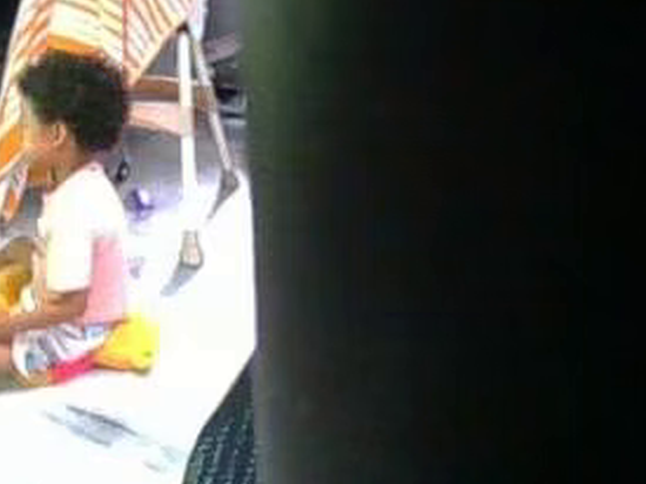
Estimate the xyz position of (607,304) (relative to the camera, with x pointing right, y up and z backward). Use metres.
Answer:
(0.015, -0.003, -0.051)

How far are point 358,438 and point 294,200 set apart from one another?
0.015 m

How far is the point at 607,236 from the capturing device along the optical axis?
5.0cm

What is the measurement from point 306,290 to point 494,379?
0.039 ft

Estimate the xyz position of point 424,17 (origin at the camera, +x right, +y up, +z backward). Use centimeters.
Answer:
(0.5, 1.1, -4.7)

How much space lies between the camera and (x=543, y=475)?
5.5 centimetres

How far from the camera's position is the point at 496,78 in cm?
4.7

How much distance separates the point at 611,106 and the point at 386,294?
1.6 centimetres

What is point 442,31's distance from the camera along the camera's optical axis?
47 millimetres

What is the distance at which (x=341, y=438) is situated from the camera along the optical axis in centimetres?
5.8

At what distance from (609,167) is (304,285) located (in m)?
0.019

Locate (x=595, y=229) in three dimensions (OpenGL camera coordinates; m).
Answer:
(0.014, 0.001, -0.050)

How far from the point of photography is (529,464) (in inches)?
2.17

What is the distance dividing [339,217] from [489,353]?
0.44 inches

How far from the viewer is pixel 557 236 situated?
0.050 metres

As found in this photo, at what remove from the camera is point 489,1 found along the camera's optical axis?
4.6 centimetres

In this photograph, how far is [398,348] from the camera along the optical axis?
5.4 centimetres
